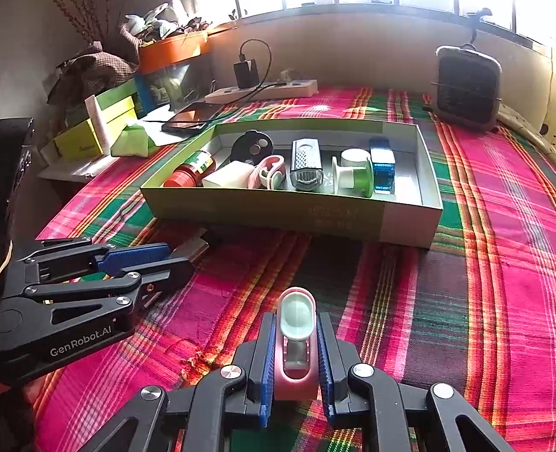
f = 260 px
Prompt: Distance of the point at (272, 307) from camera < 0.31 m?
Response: Yes.

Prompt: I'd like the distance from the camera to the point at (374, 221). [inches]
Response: 6.2 in.

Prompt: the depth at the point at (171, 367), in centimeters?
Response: 12.3 cm.

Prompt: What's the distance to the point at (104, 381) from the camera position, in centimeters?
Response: 11.8 cm.

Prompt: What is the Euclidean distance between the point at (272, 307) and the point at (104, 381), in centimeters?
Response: 12.2 cm.

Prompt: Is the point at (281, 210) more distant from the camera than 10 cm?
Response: Yes.

